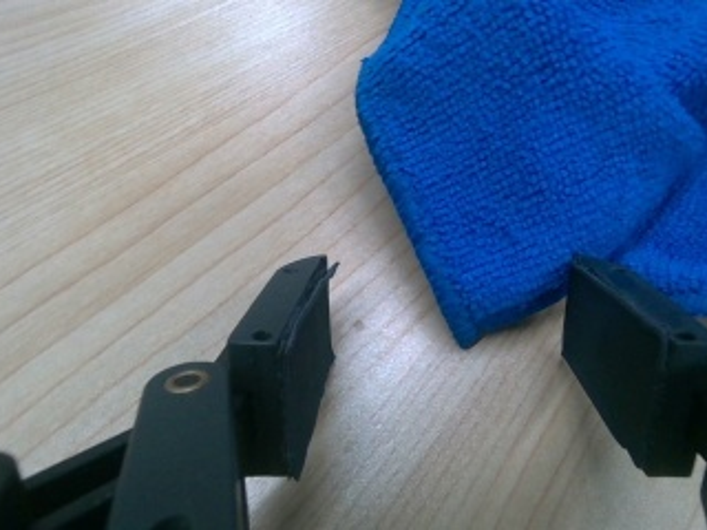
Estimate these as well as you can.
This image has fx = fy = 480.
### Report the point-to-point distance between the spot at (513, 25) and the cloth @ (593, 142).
0.032 m.

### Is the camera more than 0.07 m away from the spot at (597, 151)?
Yep.

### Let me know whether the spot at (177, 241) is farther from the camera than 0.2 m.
Nope.

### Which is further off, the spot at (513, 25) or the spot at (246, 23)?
The spot at (246, 23).

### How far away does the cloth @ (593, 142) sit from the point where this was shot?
0.106 m.

